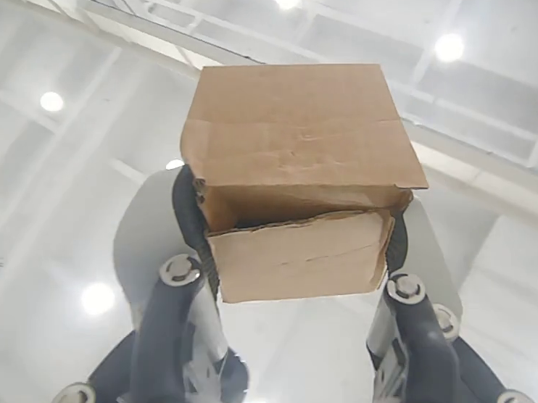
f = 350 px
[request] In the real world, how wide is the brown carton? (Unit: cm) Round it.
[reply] 7 centimetres
